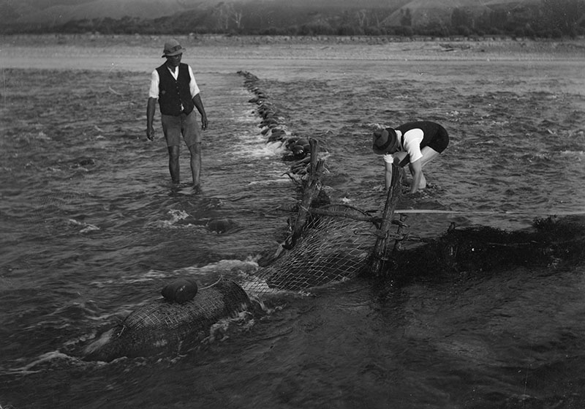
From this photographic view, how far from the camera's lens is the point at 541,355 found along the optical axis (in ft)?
15.5

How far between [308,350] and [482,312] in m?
1.73

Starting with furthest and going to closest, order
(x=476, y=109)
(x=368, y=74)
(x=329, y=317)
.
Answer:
1. (x=368, y=74)
2. (x=476, y=109)
3. (x=329, y=317)

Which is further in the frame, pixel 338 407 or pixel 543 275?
pixel 543 275

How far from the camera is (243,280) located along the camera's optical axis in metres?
6.19

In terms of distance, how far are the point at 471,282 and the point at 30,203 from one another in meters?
6.67

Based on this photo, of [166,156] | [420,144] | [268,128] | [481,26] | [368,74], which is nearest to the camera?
[420,144]

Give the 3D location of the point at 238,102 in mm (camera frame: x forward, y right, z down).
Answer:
(22547, -2093, -3932)

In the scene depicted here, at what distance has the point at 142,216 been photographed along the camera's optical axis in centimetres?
831

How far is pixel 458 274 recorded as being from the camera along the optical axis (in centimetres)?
628

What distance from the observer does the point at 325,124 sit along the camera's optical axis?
54.7ft

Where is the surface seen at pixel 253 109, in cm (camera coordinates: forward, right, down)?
(2025, -135, -328)

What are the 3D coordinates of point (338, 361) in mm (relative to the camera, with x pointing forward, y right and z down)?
(4715, 367, 1257)

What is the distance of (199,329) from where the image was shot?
5.01 metres

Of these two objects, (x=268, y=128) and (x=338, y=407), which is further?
(x=268, y=128)

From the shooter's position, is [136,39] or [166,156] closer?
[166,156]

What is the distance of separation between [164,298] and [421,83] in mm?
24765

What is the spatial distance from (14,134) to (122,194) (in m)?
7.93

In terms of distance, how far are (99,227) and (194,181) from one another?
2001 mm

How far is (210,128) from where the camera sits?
54.3 ft

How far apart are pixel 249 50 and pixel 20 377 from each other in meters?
53.0

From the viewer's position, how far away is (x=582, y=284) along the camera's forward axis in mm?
5938

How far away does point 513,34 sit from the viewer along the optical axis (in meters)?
47.2
